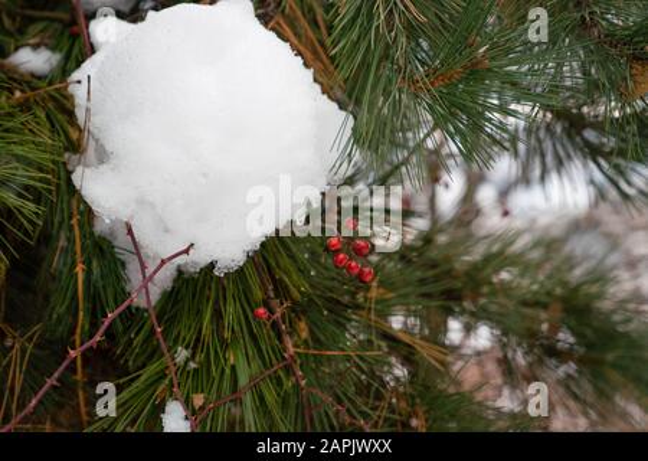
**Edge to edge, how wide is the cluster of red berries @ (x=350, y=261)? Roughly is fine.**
0.02 m

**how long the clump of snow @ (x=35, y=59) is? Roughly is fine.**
0.03 m

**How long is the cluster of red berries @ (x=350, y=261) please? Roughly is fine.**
0.03 m

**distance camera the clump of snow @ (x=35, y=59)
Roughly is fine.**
0.67 m

